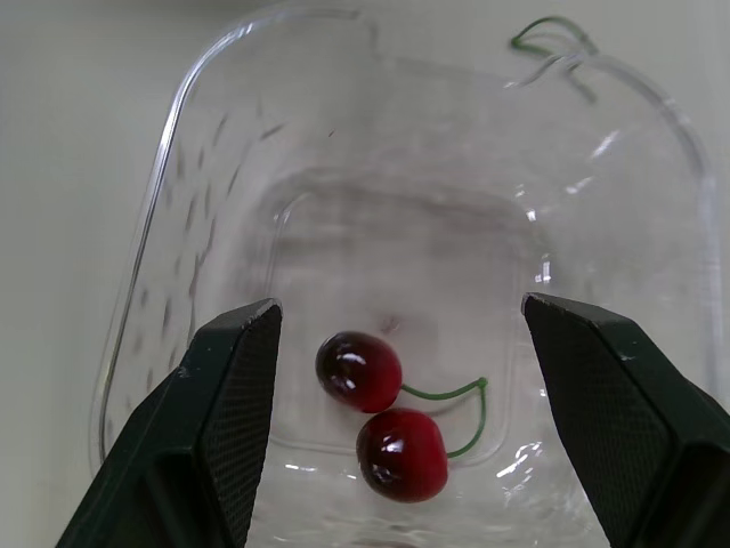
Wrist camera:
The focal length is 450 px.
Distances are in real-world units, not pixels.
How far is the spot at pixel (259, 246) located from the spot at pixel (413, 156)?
7.7 centimetres
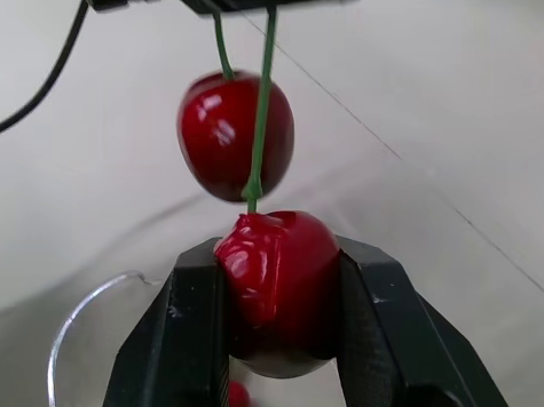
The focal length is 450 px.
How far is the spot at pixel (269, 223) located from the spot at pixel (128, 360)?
3.5 centimetres
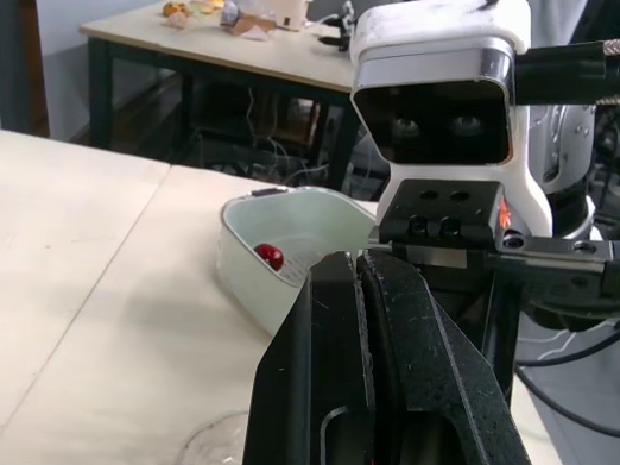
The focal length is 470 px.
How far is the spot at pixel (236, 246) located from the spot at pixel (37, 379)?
16.9 centimetres
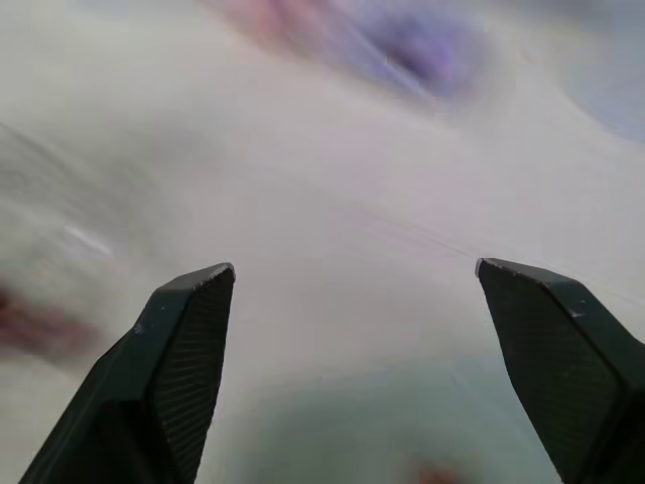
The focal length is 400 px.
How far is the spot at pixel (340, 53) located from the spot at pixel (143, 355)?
39.3 centimetres
